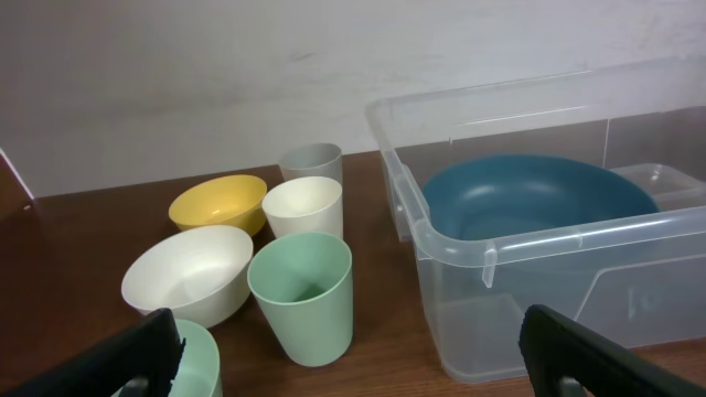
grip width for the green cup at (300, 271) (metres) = 0.065
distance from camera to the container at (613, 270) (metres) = 0.189
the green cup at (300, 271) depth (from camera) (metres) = 0.295
